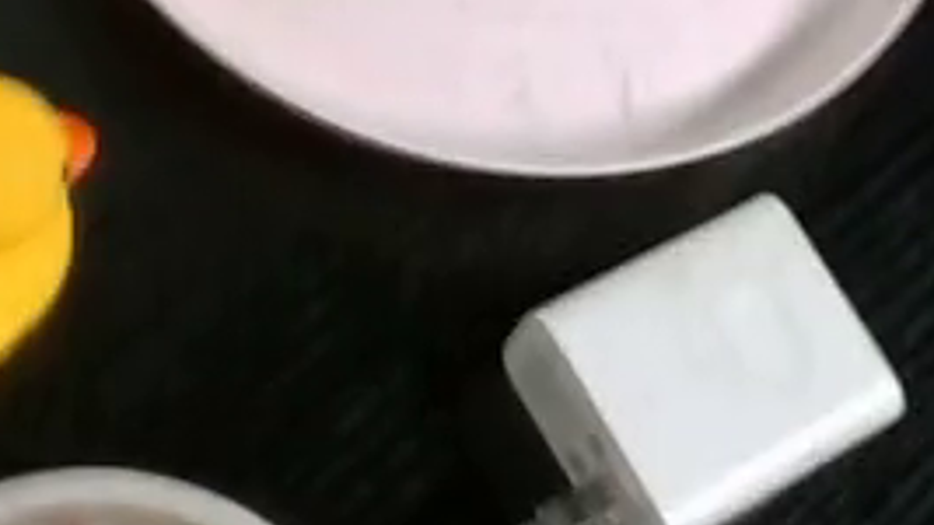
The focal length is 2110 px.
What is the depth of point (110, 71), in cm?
38.7
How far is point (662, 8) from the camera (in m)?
0.422
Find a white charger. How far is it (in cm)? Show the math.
Position in the image: (697, 379)
Edges: (556, 464), (842, 288)
Apparent span = √((842 − 556)² + (464 − 288)²) = 336 px
Physical span ≈ 5.9 cm
Depth = focal length × physical span / apparent span = 2110 × 5.9 / 336 = 37.1 cm
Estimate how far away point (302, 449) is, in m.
0.365
